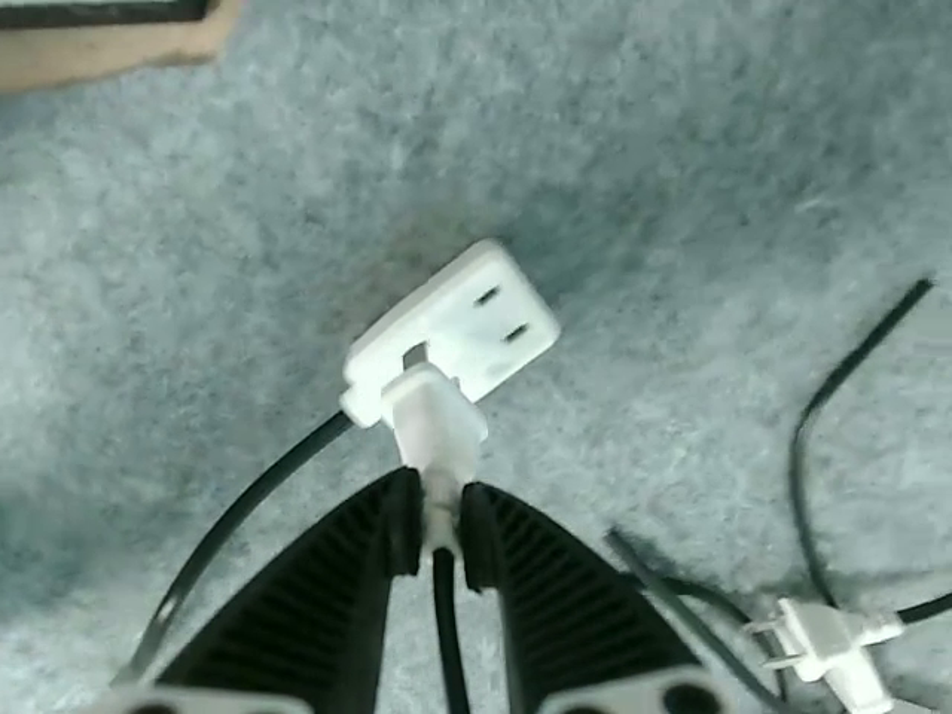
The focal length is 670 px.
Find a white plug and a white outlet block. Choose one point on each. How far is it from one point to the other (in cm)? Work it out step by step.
White plug: pixel (824, 640), depth ≈ 21.6 cm
White outlet block: pixel (481, 319), depth ≈ 16.3 cm
Offset in the image plane ≈ 14.8 cm
Depth offset = 21.6 - 16.3 = 5.3 cm
Straight-line distance = √(offset in the image plane² + depth offset²) = √(14.8² + 5.3²) = 15.7 cm
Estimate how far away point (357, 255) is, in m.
0.171
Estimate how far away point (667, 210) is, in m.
0.179
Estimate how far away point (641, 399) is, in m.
0.198
